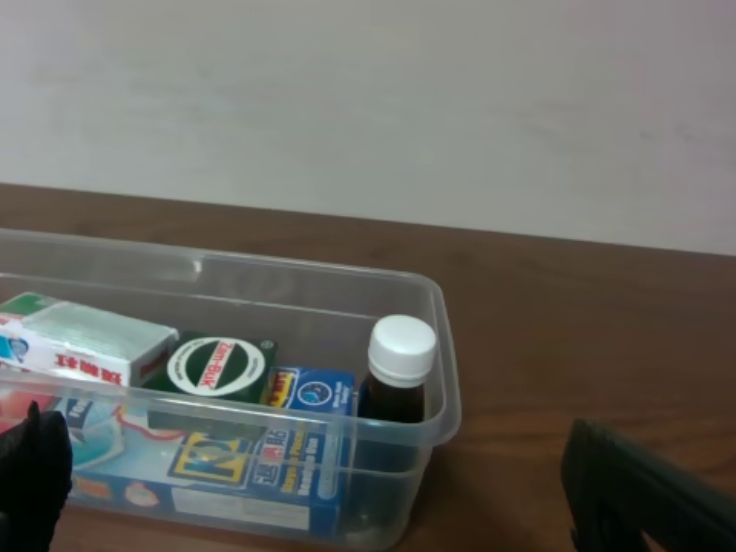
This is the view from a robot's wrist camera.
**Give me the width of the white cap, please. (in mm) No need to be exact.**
roughly 29 mm

